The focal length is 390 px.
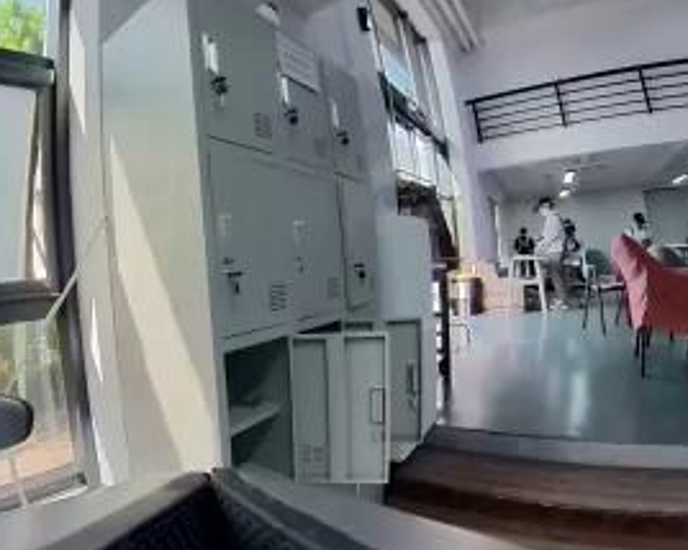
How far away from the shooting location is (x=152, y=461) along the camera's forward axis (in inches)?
35.01

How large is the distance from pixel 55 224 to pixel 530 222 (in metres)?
6.13

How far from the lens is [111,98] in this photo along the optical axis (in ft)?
2.91

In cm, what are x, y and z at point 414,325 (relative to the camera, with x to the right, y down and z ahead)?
(22.0, 15.2, 123.7)

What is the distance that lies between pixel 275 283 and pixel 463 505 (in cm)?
121.9

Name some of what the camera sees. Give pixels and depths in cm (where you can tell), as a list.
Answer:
- pale grey lockers (278, 214): 96.9 cm
- open locker doors (368, 407): 100.4 cm
- wooden step (599, 510)

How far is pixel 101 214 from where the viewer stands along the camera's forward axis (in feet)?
3.07

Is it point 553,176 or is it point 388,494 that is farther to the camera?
point 553,176

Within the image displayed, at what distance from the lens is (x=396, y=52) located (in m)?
4.82

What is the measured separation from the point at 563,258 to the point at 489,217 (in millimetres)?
1517

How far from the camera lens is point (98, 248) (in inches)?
37.51

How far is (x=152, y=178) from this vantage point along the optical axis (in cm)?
81.3

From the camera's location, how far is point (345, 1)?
2.64 metres

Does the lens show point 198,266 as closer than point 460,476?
Yes

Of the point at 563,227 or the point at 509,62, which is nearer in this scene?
the point at 563,227

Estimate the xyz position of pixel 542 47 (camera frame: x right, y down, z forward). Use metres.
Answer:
(3.271, -3.410, 5.643)

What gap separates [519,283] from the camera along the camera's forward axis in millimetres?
5228

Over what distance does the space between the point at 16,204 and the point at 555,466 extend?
231.7 cm
